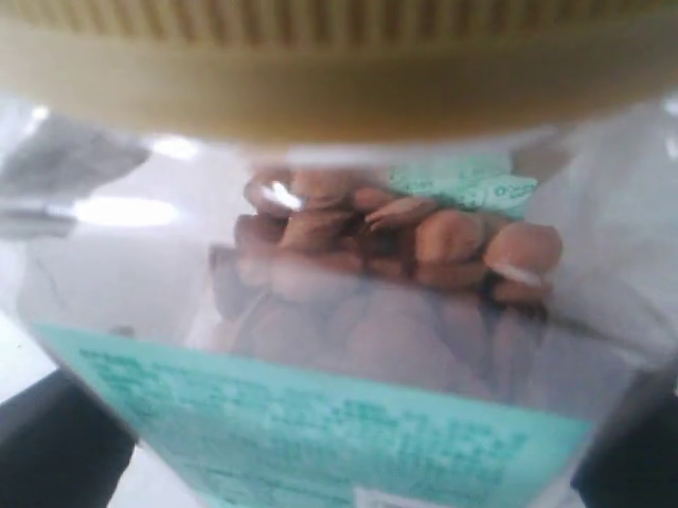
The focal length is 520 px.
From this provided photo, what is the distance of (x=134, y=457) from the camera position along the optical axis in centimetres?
16.1

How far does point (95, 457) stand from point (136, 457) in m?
0.070

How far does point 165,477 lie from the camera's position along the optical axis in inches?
6.15

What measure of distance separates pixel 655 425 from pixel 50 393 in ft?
0.321

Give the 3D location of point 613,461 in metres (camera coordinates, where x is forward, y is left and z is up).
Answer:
(0.093, -0.049, -0.041)

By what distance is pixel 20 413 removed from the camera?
8.2 centimetres

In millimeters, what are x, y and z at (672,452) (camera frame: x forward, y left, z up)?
(77, -49, -33)

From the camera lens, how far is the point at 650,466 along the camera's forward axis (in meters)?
0.082

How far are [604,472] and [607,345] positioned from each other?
10.3 cm

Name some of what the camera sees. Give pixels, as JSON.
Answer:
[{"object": "jar", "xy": [350, 266]}]

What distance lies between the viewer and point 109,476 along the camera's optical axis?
104 millimetres

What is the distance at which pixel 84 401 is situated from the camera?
9.4 cm

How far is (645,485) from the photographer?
0.275 feet

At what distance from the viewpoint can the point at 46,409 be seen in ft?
0.277
